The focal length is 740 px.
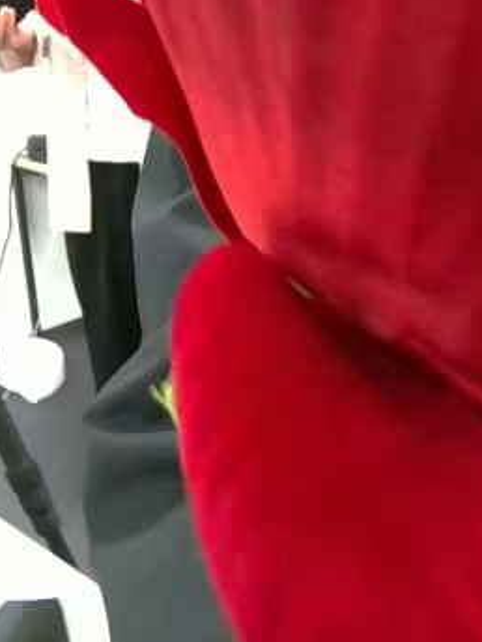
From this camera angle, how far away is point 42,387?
8.103 ft

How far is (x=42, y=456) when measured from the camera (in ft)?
7.214

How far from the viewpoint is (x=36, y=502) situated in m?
1.287

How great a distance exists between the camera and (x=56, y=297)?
115.93 inches

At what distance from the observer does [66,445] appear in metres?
2.241

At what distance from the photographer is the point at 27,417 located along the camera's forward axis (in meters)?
2.413

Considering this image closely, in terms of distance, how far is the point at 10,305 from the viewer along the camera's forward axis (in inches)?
109.98

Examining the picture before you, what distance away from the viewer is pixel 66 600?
659 millimetres
